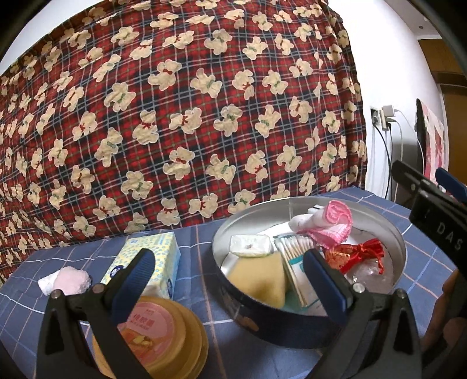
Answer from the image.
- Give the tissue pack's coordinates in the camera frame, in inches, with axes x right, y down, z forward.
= (-3.4, 3.2, 8.7)
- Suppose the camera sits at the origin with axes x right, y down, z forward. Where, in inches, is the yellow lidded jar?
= (-2.4, 4.4, 4.5)
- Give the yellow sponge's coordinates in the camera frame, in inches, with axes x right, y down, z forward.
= (1.2, 3.3, 6.9)
